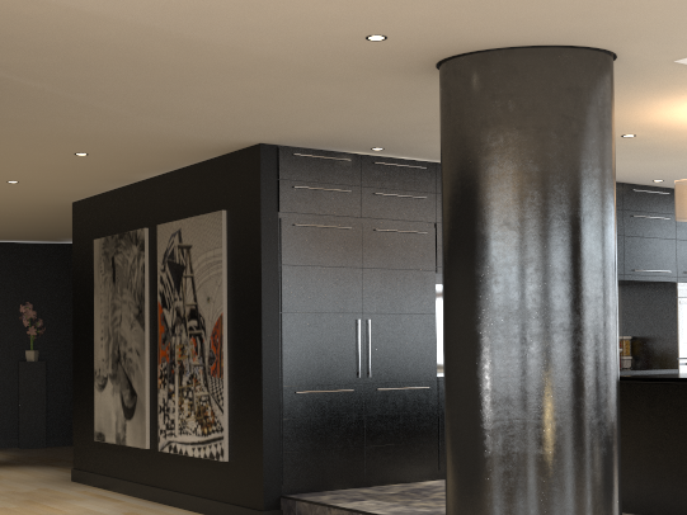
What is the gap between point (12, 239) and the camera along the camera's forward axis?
48.2 feet

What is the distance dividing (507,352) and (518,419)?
0.33 meters

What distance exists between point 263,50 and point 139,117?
181cm

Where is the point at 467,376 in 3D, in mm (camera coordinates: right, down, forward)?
(620, 592, 5543)

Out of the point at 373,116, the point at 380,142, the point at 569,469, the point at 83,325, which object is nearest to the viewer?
the point at 569,469

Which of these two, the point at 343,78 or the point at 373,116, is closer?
the point at 343,78

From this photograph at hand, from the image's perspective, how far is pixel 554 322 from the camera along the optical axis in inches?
213

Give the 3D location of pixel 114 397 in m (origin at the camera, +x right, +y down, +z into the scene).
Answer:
(-2.04, 1.26, 10.01)

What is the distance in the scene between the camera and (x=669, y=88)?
644 cm

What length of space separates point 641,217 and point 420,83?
457 cm

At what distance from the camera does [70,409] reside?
15098 millimetres

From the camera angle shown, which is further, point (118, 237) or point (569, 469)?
point (118, 237)

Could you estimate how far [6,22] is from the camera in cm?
509

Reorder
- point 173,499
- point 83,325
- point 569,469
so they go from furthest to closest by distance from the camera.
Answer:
point 83,325, point 173,499, point 569,469

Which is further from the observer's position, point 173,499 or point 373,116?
point 173,499

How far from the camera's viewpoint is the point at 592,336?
17.9 ft

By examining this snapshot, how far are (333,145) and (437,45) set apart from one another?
2722 millimetres

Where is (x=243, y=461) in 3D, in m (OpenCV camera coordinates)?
(-0.73, 1.48, 8.09)

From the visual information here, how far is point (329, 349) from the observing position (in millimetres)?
8205

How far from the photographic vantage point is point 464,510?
551 centimetres

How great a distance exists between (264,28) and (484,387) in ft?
6.59

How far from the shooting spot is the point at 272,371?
7943mm

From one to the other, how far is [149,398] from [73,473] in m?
1.93
